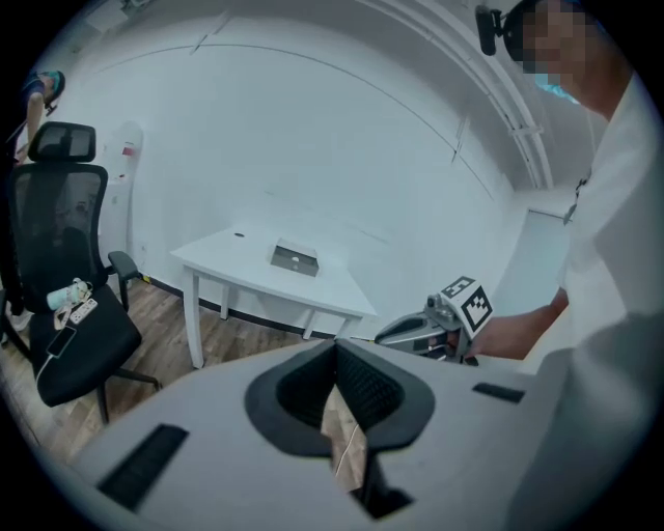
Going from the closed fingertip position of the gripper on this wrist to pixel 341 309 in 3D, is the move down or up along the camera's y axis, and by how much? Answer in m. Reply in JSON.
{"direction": "down", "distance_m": 0.130}

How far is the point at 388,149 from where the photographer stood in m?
0.949

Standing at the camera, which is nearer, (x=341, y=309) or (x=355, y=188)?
(x=341, y=309)

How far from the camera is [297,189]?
37.43 inches

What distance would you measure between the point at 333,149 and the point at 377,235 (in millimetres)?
689

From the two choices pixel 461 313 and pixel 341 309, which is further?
pixel 341 309

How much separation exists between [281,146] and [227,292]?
108.8 centimetres

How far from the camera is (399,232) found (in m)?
1.194

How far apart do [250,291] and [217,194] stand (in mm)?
797

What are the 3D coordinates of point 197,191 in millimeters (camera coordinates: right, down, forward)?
(-914, -502, 808)

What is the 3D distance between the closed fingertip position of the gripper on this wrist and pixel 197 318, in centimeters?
81.7

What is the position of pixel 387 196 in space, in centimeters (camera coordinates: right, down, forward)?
(40.8, -51.1, 107.3)

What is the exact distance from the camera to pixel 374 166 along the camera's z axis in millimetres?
979

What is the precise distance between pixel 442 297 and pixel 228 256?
736mm

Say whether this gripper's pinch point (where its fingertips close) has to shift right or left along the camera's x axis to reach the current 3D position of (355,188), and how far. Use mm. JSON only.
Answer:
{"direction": "right", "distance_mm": 150}

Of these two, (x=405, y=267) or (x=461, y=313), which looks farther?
(x=405, y=267)

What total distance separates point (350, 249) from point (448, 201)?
1038mm

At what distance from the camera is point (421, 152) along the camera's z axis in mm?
990

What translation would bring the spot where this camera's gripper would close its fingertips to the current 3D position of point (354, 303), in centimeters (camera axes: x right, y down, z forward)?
(9.2, 12.2, 58.9)

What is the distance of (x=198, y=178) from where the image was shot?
0.781 meters

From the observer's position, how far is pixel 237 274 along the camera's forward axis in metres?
0.514

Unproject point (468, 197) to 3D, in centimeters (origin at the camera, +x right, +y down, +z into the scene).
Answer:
(136.5, -68.1, 120.7)

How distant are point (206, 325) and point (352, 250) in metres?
1.263

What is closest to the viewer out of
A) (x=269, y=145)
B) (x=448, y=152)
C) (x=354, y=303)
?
(x=354, y=303)

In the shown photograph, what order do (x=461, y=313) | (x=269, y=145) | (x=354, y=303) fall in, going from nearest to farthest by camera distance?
(x=461, y=313)
(x=354, y=303)
(x=269, y=145)

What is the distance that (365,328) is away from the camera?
4.918 ft

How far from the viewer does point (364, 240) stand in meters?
1.161
